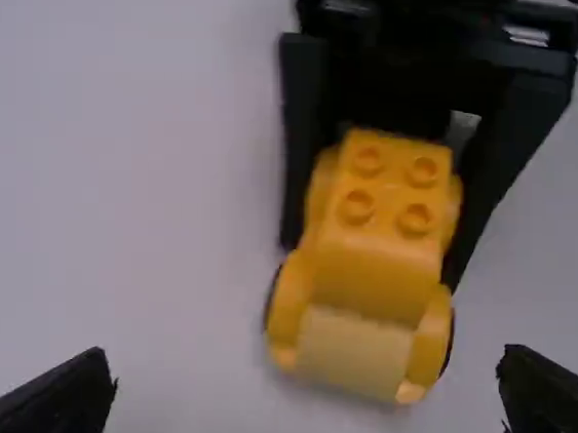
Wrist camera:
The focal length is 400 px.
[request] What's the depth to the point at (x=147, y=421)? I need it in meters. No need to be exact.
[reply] 0.14 meters
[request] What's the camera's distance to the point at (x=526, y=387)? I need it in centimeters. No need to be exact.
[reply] 8 centimeters
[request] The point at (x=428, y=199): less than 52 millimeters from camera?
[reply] No
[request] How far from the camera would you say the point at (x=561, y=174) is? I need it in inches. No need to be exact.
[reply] 8 inches
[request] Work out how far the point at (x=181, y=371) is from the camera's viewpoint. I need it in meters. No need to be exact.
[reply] 0.15 meters
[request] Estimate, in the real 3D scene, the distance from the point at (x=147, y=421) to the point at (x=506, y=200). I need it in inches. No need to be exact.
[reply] 7 inches
